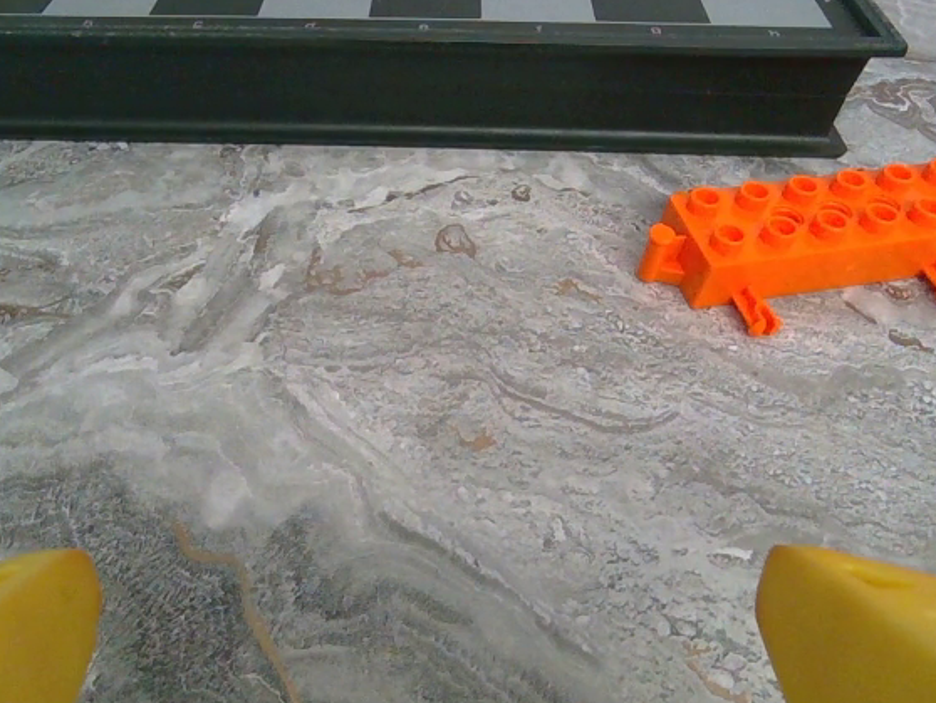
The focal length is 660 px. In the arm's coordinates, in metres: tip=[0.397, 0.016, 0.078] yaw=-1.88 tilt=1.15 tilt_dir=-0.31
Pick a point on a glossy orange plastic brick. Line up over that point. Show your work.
Glossy orange plastic brick: pixel (752, 242)
Going straight down, the gripper lands at: (424, 688)
Error right in the image ≈ 0.097 m
Error up in the image ≈ 0.114 m
Image right, in the arm's axes = (cos(yaw), sin(yaw)) = (cos(-1.88), sin(-1.88)) = (-0.304, -0.953)
Image up, in the arm's axes = (-sin(yaw), cos(yaw)) = (0.953, -0.304)
Move = error right × image right + error up × image up = 0.097 × (-0.304, -0.953) + 0.114 × (0.953, -0.304) = (0.079, -0.127) m
Target = tip + move = (0.397, 0.016) + (0.079, -0.127) = (0.476, -0.111) m
Distance to move = √(0.079² + (-0.127)²) = 0.150 m
Lined up before moving (within 0.02 m)? 0.150 ≥ 0.02, so no
